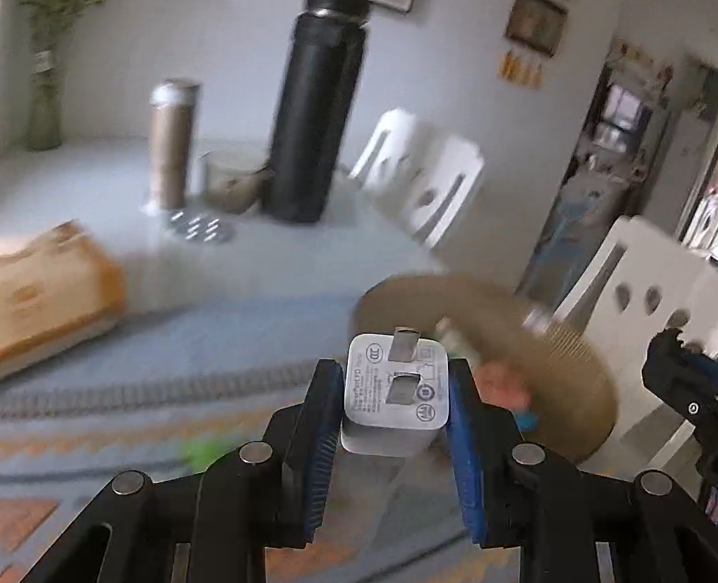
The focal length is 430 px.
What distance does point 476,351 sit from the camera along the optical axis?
1.581ft

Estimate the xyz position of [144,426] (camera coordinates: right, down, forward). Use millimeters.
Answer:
(-170, 108, 299)

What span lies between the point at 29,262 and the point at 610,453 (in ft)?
1.939

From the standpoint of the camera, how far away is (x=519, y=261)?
5.903ft

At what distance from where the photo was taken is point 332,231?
0.682 m

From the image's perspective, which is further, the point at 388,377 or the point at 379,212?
the point at 379,212

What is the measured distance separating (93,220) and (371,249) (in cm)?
42.4

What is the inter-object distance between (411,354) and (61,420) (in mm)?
311

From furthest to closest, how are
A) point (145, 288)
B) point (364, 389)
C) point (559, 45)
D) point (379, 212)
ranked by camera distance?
point (559, 45) > point (379, 212) > point (145, 288) > point (364, 389)

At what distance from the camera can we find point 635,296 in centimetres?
67.4

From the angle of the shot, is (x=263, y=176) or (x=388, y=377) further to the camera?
(x=263, y=176)

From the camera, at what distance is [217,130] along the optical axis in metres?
0.932

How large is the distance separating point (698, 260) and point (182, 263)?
804mm

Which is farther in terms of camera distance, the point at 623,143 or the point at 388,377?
the point at 623,143

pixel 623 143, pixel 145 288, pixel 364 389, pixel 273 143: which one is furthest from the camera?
pixel 623 143

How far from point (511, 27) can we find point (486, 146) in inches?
16.45

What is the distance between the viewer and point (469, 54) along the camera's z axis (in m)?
1.113

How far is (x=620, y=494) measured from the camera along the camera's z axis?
0.063m

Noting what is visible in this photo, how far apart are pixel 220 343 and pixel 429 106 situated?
3.344 feet

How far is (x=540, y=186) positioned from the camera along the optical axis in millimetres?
1586

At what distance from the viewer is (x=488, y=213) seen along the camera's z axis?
1.537 meters

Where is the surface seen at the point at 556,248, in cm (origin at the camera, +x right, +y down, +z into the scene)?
(104.0, -21.9, 209.7)

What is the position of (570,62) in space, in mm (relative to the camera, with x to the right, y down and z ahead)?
(770, -834, 1278)
